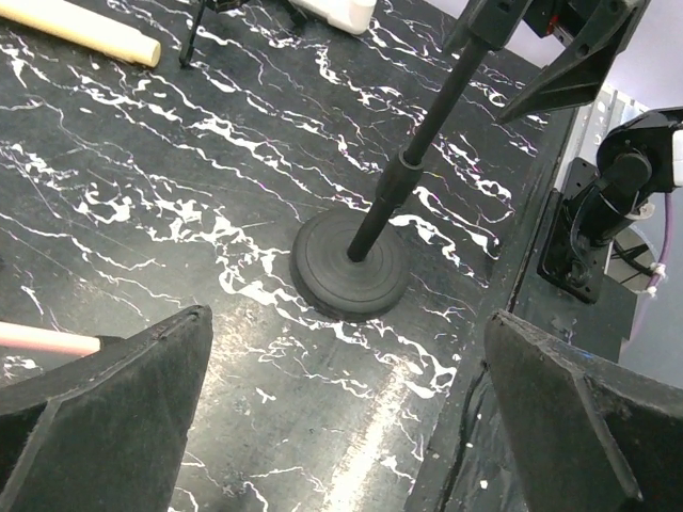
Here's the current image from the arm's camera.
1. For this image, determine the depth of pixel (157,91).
Approx. 18.3 inches
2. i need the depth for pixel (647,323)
Approx. 19.0 inches
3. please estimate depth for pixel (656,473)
Approx. 2.5 inches
